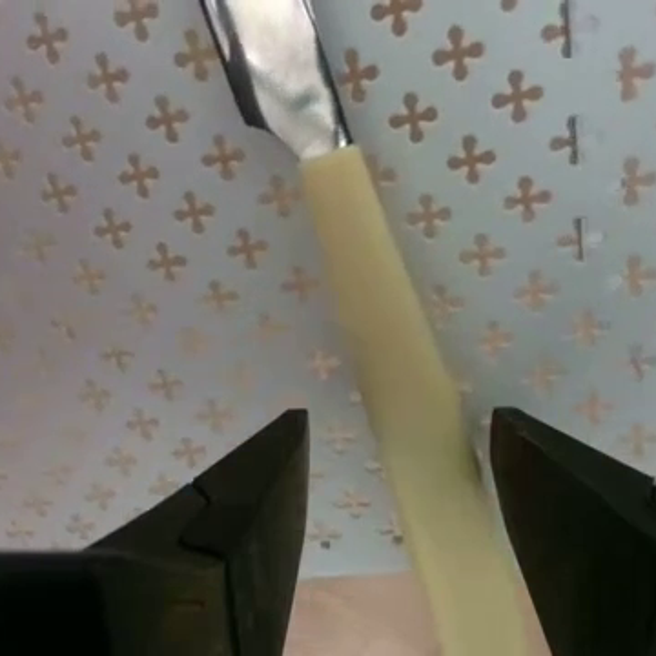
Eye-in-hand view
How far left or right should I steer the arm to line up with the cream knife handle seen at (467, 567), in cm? right 1.4 centimetres
